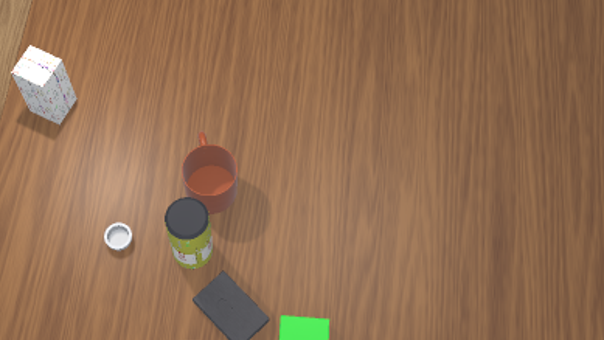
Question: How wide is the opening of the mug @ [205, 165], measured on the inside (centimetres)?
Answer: 6.9

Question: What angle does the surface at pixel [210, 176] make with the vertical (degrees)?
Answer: 90

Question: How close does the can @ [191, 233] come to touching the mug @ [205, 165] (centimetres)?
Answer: 2.6

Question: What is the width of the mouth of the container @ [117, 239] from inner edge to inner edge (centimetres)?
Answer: 2.8

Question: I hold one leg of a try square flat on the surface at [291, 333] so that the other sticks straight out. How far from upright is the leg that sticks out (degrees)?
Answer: 0

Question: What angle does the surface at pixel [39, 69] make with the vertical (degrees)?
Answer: 90

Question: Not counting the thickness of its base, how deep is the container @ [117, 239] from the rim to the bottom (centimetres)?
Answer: 1.1

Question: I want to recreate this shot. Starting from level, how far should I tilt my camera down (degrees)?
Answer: 68

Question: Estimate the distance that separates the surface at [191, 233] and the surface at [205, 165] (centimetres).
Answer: 18.7

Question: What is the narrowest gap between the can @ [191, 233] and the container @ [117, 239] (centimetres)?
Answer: 5.4

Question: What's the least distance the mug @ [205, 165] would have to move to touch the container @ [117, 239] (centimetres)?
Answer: 8.6

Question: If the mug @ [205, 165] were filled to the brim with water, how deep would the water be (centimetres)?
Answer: 6.8

